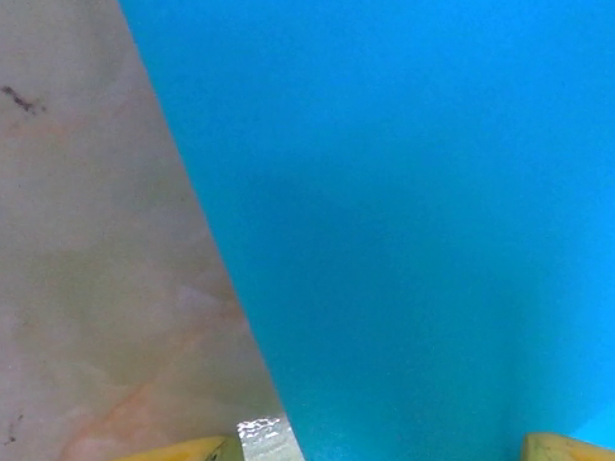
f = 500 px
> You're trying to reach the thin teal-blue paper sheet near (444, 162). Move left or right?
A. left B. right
B.
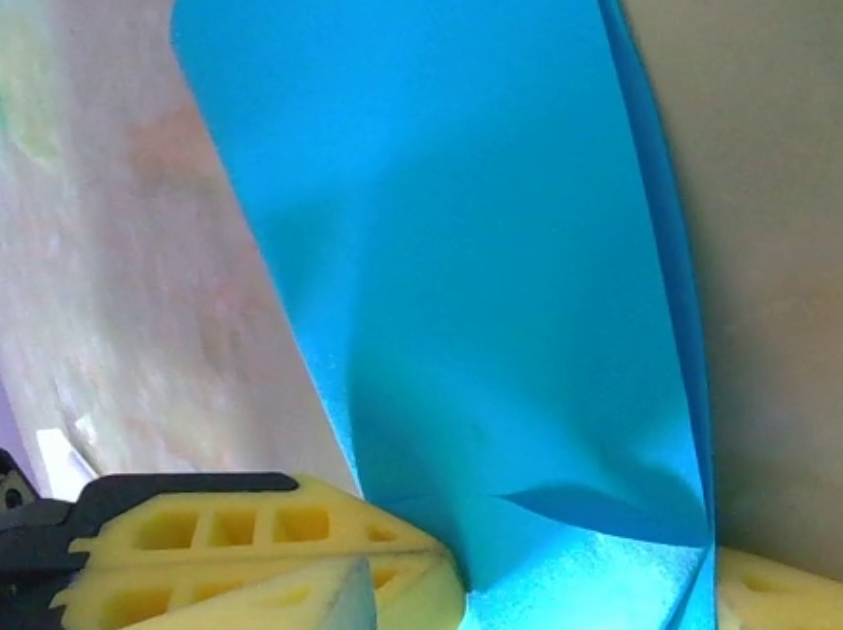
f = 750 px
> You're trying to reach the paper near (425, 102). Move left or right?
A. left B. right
A.
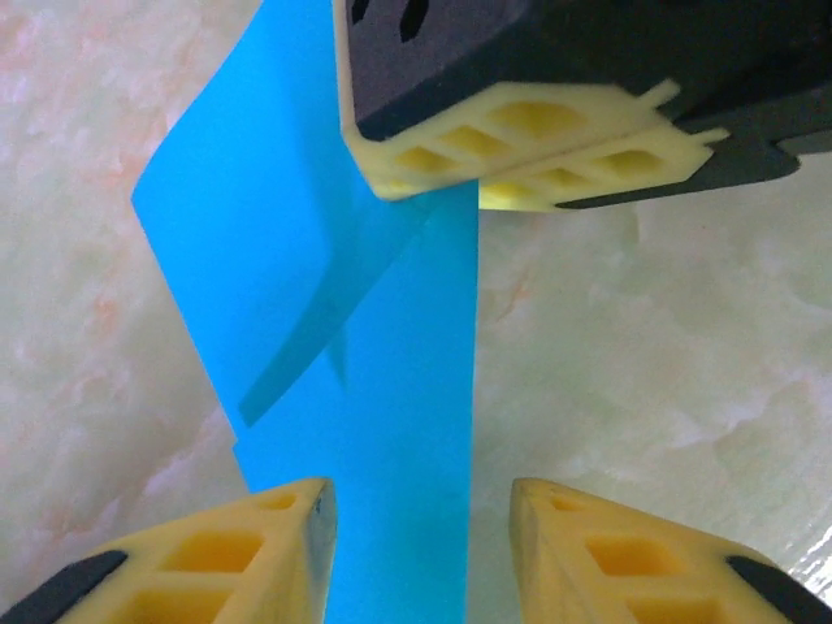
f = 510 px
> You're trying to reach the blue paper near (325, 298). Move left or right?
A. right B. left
B.
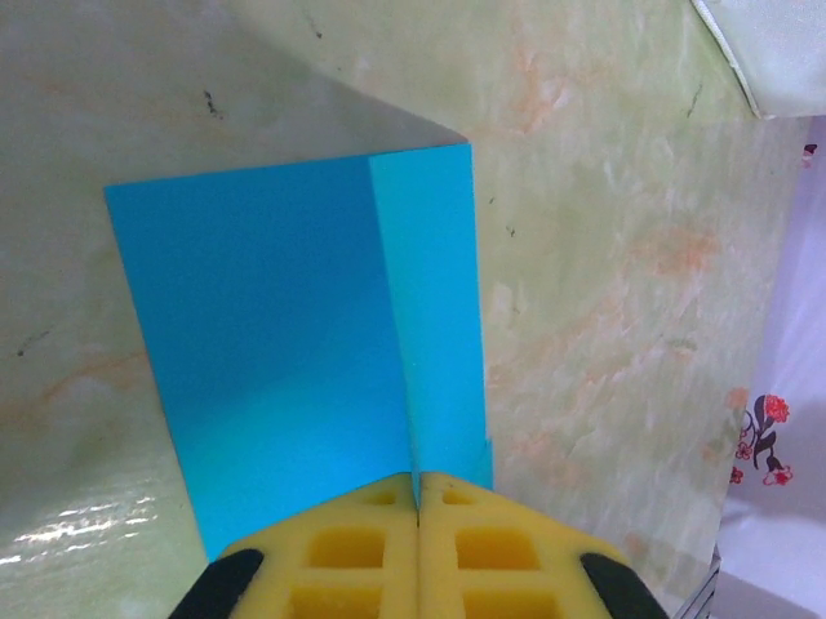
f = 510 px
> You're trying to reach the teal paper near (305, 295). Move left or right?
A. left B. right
A.
